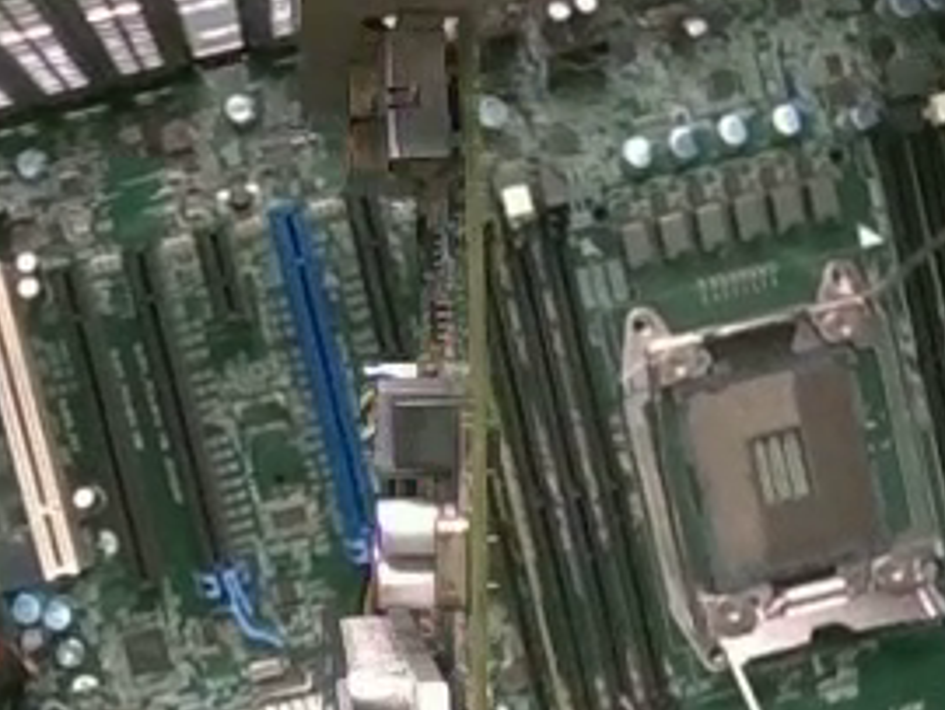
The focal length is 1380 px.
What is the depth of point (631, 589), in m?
0.380
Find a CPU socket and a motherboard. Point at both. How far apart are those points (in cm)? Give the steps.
CPU socket: at (771, 424), depth ≈ 37.8 cm
Motherboard: at (796, 361), depth ≈ 37.7 cm
Offset in the image plane ≈ 1.8 cm
Depth offset = 37.8 − 37.7 = 0.1 cm
Total distance = √(offset in the image plane² + depth offset²) = √(1.8² + 0.1²) = 1.8 cm
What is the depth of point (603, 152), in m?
0.374
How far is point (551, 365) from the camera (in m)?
0.376
